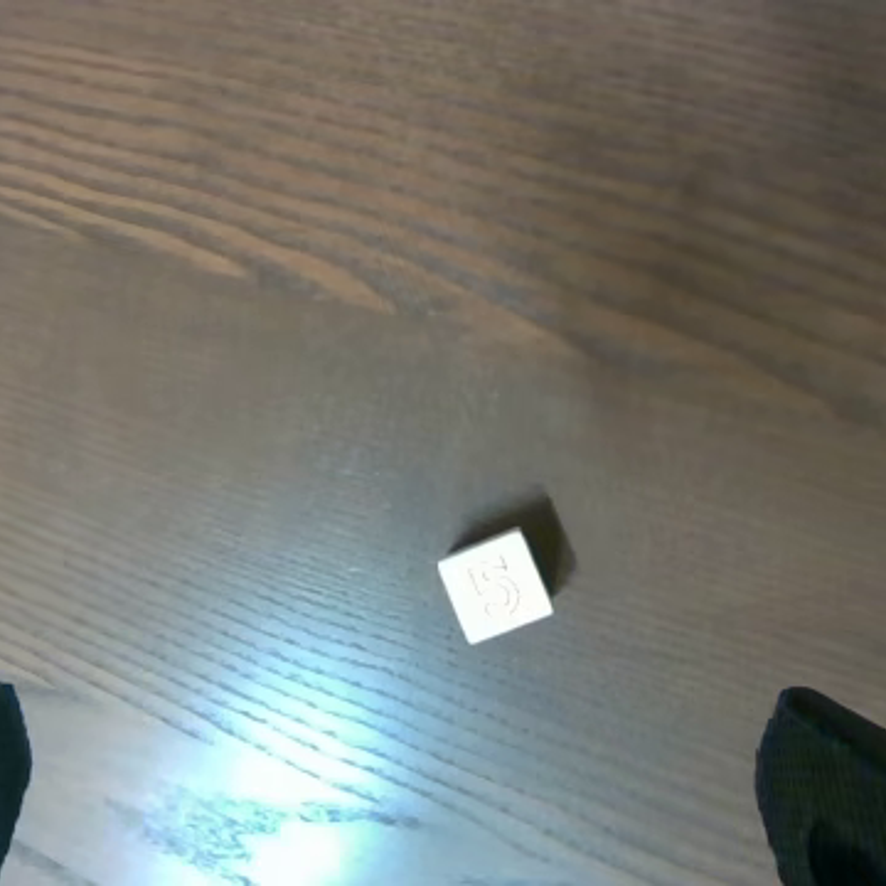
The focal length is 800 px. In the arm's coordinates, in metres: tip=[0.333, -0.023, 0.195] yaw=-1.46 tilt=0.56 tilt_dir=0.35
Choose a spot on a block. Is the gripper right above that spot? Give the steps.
Block: pixel (495, 589)
Going straight down, the gripper lands at: (460, 588)
Offset right in the image: about 0.012 m
Offset up in the image: about 0.000 m
Image right, in the arm's axes = (cos(yaw), sin(yaw)) = (cos(-1.46), sin(-1.46)) = (0.111, -0.994)
Image up, in the arm's axes = (-sin(yaw), cos(yaw)) = (0.994, 0.111)
Move = offset right * image right + offset up * image up = 0.012 * (0.111, -0.994) + 0.000 * (0.994, 0.111) = (0.001, -0.012) m
Goal = tip + move = (0.333, -0.023) + (0.001, -0.012) = (0.334, -0.035) m
Length of the move = sqrt(0.001^2 + (-0.012)^2) = 0.012 m
Lined up (within 0.02 m)? 0.012 < 0.02, so yes
